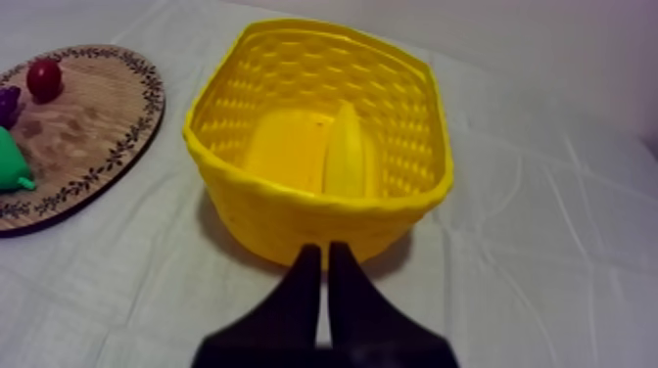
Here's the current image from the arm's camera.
1. So how far away from us is the spot at [603, 19] in this picture?
~50.9 cm
2. Give the pixel coordinates of the basket.
[294, 210]
3. what is distance of the spot at [111, 230] to the camera
~27.0 cm
4. What's the range from the camera to the banana at [345, 152]?
~37.8 cm
